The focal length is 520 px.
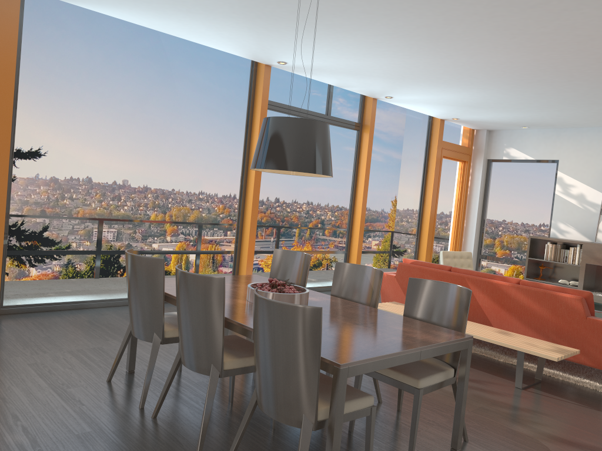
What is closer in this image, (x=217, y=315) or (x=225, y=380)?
(x=217, y=315)

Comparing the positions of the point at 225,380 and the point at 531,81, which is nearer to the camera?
the point at 225,380

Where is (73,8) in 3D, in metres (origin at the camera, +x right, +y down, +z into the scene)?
(-2.35, -2.20, 5.39)

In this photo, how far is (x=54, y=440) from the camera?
9.29 ft

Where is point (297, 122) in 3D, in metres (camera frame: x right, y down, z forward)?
(-0.02, -0.63, 3.31)

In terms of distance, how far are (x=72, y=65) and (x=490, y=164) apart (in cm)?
806

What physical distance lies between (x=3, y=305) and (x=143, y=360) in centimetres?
197

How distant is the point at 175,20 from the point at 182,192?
202 centimetres

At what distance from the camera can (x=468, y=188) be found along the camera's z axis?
1070cm

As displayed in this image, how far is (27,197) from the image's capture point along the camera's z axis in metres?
5.27

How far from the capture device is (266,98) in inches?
273

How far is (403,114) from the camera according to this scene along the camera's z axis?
9.25 meters

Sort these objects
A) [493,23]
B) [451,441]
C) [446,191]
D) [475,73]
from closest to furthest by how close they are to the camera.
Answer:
1. [451,441]
2. [493,23]
3. [475,73]
4. [446,191]

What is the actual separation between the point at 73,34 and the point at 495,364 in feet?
17.8

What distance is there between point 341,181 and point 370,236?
1232 millimetres

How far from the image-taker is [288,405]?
7.87 feet

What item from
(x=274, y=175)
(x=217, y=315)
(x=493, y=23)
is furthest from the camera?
(x=274, y=175)

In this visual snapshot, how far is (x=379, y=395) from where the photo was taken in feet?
12.5

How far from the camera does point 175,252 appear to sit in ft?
21.2

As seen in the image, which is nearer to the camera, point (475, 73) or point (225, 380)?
point (225, 380)

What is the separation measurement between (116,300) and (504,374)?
420 centimetres

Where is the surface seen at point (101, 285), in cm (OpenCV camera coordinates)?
(-225, 72, 587)

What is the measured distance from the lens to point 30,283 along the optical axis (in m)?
5.37
